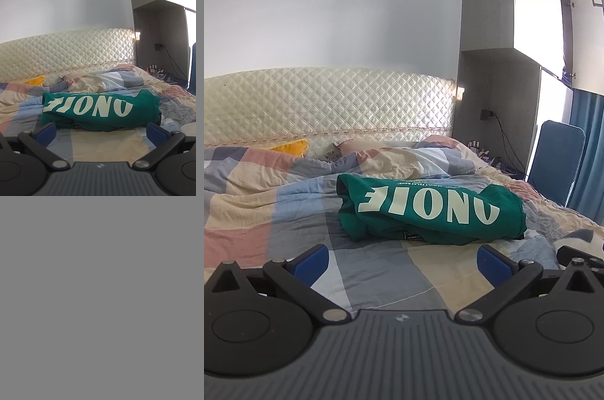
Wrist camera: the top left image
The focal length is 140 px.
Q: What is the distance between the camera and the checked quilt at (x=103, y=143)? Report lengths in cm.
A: About 43.0 cm
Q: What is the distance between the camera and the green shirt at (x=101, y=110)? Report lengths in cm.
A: About 44.3 cm
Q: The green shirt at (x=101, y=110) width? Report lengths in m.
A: About 0.131 m
